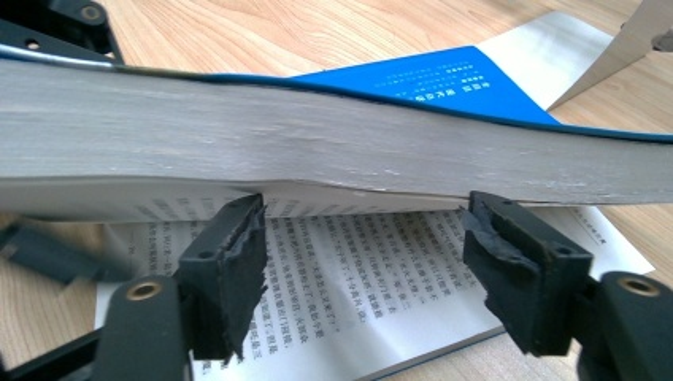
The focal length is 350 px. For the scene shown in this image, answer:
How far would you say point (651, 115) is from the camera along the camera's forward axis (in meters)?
0.244

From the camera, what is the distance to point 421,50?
283mm

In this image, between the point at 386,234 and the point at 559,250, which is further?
the point at 386,234

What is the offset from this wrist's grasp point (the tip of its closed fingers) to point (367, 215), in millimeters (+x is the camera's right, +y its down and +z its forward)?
(9, 7, 81)

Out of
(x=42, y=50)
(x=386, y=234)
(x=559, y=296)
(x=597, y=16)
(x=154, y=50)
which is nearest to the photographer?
(x=559, y=296)

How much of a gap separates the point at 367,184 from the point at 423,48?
21.2cm

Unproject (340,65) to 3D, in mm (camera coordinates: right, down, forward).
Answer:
(4, -97, 270)

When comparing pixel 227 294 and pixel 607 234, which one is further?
pixel 607 234

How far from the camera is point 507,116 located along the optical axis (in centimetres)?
19.4

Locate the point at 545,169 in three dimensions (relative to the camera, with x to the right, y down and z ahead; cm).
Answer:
(8.0, -0.8, 13.2)

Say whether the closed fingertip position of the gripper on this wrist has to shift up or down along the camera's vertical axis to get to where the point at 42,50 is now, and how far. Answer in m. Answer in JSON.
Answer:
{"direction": "up", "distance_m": 0.054}

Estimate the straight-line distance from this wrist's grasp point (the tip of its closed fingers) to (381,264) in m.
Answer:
0.073

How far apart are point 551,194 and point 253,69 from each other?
219 mm

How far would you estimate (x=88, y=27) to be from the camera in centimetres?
11.2

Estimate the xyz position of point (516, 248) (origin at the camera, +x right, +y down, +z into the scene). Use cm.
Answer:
(4.1, 1.3, 7.8)

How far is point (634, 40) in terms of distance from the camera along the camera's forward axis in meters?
0.239

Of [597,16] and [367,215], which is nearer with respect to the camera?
[367,215]

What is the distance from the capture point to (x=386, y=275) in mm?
174

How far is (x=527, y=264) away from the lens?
0.071 metres

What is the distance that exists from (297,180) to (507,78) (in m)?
0.174

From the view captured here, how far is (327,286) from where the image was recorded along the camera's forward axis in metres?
0.170

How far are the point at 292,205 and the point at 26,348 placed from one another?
13.5 centimetres

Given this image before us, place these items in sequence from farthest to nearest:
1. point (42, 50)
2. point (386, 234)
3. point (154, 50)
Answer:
point (154, 50) → point (386, 234) → point (42, 50)

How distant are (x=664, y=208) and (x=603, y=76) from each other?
0.114 m

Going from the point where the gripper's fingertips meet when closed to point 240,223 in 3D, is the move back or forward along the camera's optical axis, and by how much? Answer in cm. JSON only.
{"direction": "back", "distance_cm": 3.1}

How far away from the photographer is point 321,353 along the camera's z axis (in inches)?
6.00

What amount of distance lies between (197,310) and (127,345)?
0.055 feet
